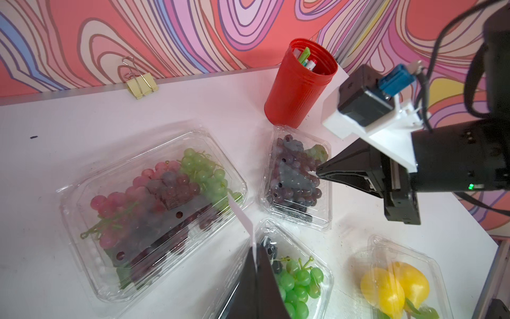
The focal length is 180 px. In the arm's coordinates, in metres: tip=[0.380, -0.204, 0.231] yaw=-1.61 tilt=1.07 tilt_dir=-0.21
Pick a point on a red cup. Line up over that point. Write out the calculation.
Red cup: at (300, 84)
Where the gripper would land: (214, 271)
Offset right in the picture ≈ 0.119 m
Offset up in the picture ≈ 0.291 m
Picture right, in the arm's axes = (cos(yaw), sin(yaw)) = (cos(-1.61), sin(-1.61)) = (-0.039, -0.999)
Picture up, in the arm's axes = (-sin(yaw), cos(yaw)) = (0.999, -0.039)
Move = offset right × picture right + offset up × picture up = 0.119 × (-0.039, -0.999) + 0.291 × (0.999, -0.039) = (0.286, -0.130) m
Target = tip + move = (0.380, -0.204) + (0.286, -0.130) = (0.666, -0.334) m
Distance to move = √(0.286² + (-0.130)²) = 0.314 m
Lined up already (within 0.02 m)? 0.314 ≥ 0.02, so no
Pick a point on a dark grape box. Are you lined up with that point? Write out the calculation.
Dark grape box: at (294, 195)
Where the gripper would land: (214, 271)
Offset right in the picture ≈ 0.114 m
Offset up in the picture ≈ 0.101 m
Picture right, in the arm's axes = (cos(yaw), sin(yaw)) = (cos(-1.61), sin(-1.61)) = (-0.039, -0.999)
Picture up, in the arm's axes = (-sin(yaw), cos(yaw)) = (0.999, -0.039)
Move = offset right × picture right + offset up × picture up = 0.114 × (-0.039, -0.999) + 0.101 × (0.999, -0.039) = (0.096, -0.118) m
Target = tip + move = (0.380, -0.204) + (0.096, -0.118) = (0.476, -0.322) m
Distance to move = √(0.096² + (-0.118)²) = 0.152 m
Lined up (within 0.02 m)? 0.152 ≥ 0.02, so no
